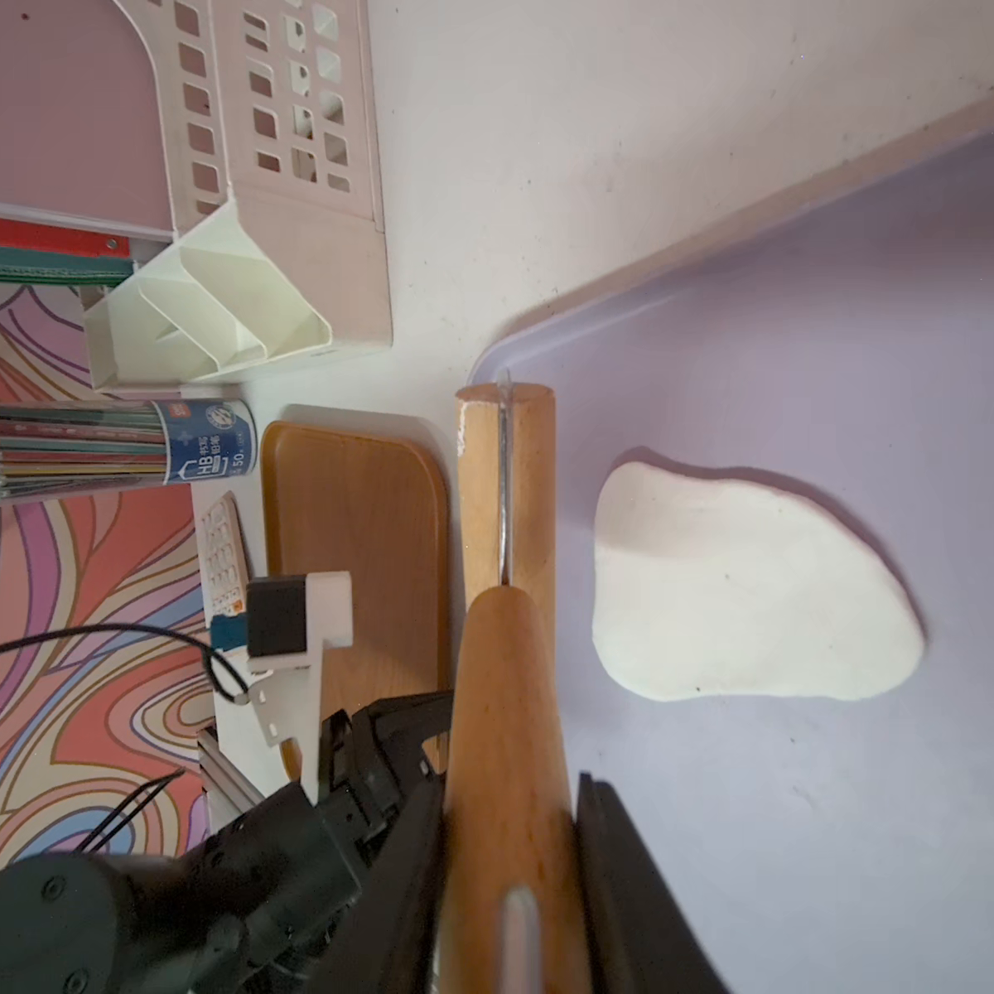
Find the real distance, not the image one, between the roller at (507, 481) and the dough at (749, 585). Use cm. 11.8 centimeters
What length does the dough at (749, 585) have in cm? 12.1 centimeters
What's the actual width across the dough at (749, 585) in cm? 7.8 centimeters
Which is nearest the camera out of the roller at (507, 481) and the dough at (749, 585)? The roller
